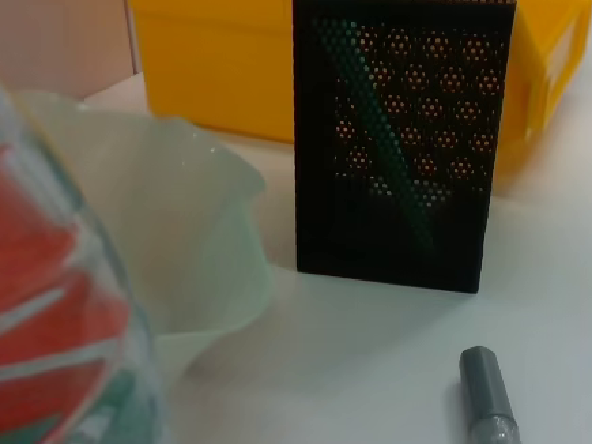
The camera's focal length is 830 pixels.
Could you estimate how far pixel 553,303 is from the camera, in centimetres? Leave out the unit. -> 30.5
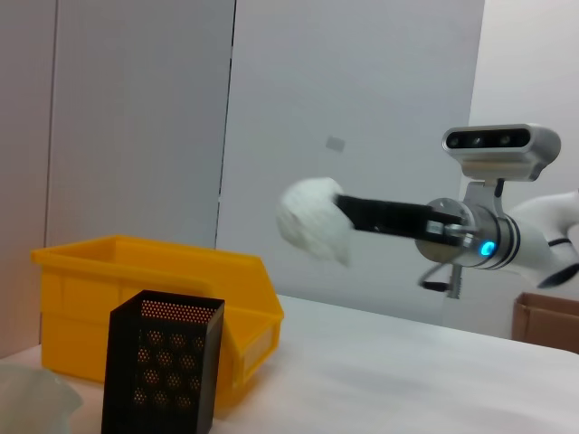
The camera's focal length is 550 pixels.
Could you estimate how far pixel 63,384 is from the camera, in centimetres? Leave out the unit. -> 40.3
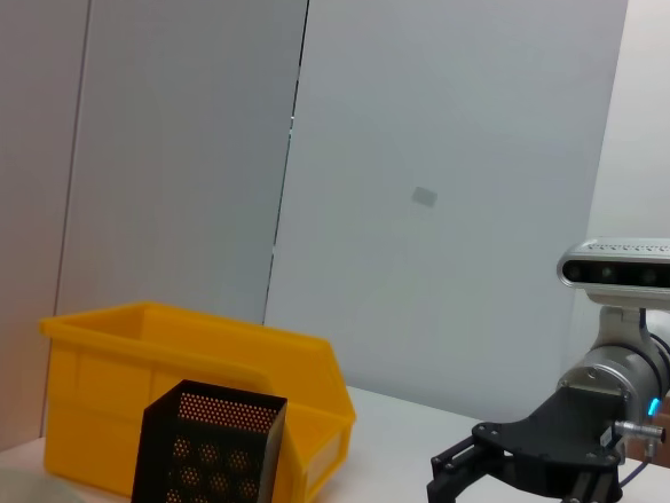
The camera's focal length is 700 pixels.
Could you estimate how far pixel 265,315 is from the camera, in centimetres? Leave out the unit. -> 98.6
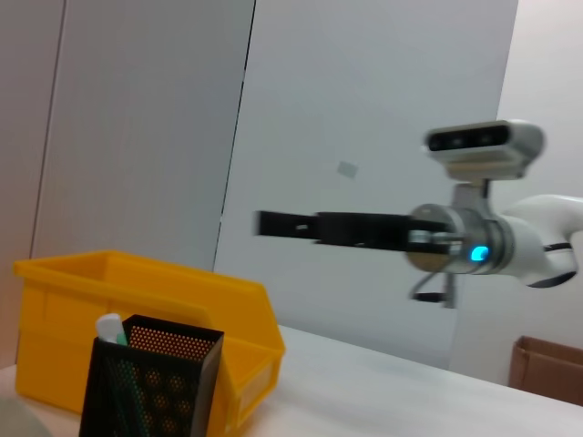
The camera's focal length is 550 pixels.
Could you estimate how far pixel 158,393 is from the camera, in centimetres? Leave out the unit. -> 35.3
